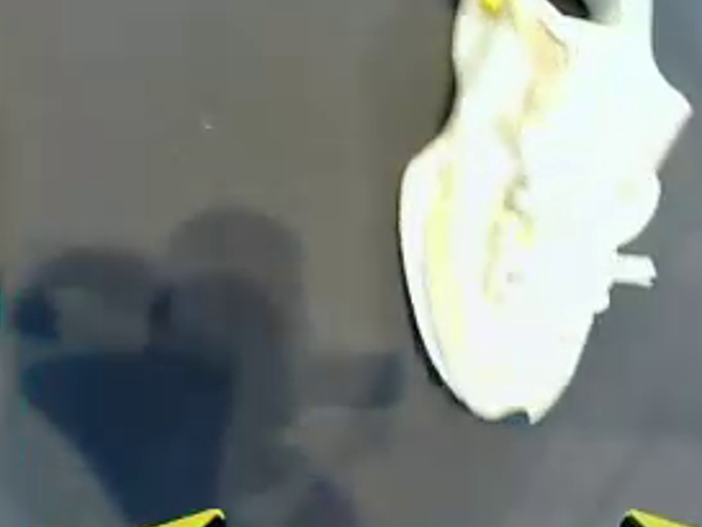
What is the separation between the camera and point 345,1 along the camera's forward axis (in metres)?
0.321

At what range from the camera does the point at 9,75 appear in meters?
0.270

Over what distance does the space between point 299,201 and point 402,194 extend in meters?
0.059

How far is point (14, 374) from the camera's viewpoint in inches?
10.10

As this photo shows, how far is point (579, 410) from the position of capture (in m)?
0.326

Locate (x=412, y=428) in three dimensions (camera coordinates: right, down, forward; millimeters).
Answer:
(34, 94, 301)

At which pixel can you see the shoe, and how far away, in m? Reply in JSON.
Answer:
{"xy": [541, 178], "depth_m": 0.233}

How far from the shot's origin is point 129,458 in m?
0.266

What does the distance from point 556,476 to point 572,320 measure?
13.4cm

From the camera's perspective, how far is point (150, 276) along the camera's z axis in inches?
11.01

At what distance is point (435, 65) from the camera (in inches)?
12.96

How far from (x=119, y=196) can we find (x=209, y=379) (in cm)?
11.1

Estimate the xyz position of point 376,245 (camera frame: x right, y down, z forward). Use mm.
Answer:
(14, -10, 308)

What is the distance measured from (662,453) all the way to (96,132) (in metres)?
0.436

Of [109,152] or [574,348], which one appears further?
[109,152]

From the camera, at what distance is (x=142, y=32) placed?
291 mm

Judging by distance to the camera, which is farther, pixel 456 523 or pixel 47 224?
pixel 456 523

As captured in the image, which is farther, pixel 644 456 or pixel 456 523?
pixel 644 456
